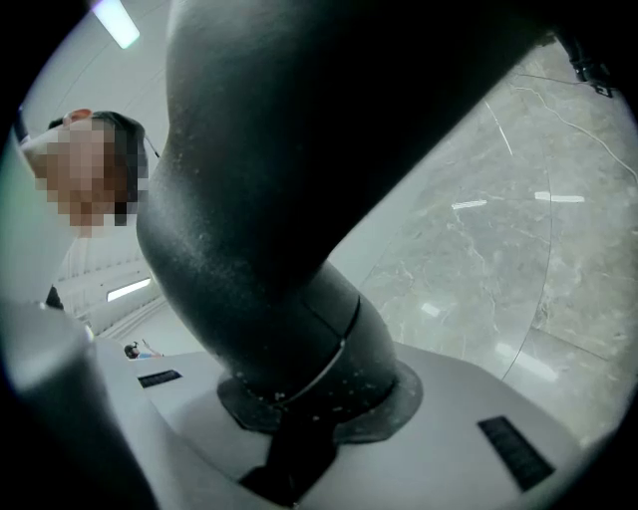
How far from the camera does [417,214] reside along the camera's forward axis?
764 millimetres

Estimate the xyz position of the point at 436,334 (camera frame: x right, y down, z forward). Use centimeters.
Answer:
(33.5, 24.1, 35.4)

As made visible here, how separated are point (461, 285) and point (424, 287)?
0.443ft

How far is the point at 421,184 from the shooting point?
2.739 feet

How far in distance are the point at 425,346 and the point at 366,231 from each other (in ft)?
1.921

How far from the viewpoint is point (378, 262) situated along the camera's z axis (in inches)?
31.73

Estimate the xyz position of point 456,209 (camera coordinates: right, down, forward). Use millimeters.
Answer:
(608, -200, 544)

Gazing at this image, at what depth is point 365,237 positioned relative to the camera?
2.583 feet

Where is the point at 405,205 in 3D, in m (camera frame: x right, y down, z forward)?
(0.495, -0.288, 0.824)

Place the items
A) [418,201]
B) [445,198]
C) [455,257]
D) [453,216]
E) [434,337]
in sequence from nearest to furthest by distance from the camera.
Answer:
[434,337], [455,257], [453,216], [445,198], [418,201]

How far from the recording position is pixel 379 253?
2.713 feet

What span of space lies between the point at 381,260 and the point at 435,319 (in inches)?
17.56

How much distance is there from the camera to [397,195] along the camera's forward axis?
31.47 inches

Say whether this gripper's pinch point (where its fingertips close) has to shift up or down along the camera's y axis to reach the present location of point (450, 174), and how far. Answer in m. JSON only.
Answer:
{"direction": "up", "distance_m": 0.526}

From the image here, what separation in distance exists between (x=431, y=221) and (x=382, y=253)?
31.1 cm

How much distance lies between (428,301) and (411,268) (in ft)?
0.600

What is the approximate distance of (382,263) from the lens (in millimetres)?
778

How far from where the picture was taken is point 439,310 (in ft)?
1.284

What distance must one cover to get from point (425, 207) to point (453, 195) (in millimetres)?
168

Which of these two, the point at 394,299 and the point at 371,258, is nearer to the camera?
the point at 394,299

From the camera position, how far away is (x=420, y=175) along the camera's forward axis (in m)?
0.821

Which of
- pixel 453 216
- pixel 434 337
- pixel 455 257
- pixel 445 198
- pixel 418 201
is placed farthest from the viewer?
pixel 418 201

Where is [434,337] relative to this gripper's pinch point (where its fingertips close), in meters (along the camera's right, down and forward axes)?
(0.336, 0.197, 0.247)

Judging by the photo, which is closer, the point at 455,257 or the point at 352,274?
the point at 455,257

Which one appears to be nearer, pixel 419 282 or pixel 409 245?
pixel 419 282

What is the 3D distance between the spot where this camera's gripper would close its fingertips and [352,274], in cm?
71.8
